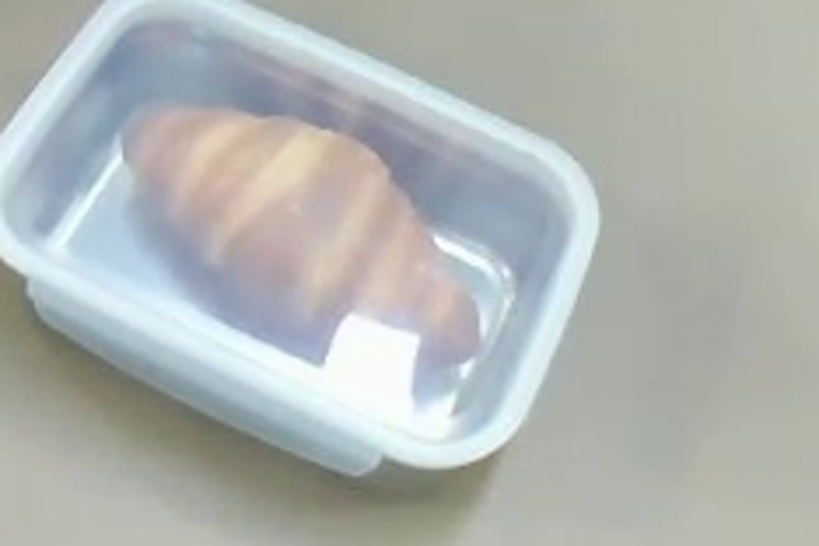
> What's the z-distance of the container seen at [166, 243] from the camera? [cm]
47.2 centimetres
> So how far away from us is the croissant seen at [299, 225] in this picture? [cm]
46.9 centimetres
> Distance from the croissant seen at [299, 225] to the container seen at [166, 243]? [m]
0.050 metres
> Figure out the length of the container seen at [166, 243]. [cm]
20.6 centimetres
